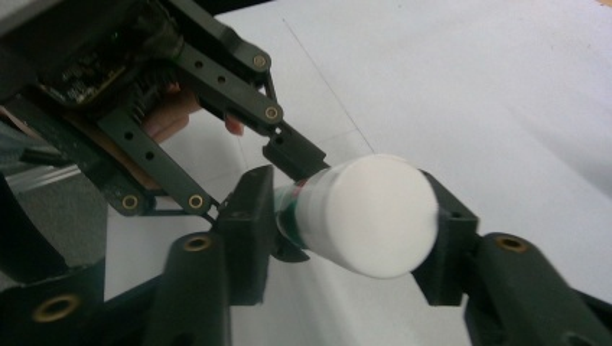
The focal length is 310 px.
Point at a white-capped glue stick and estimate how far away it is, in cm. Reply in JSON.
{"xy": [358, 214], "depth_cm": 7.5}
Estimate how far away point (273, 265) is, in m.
0.193
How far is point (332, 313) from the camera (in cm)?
17.4
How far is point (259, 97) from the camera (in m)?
0.130
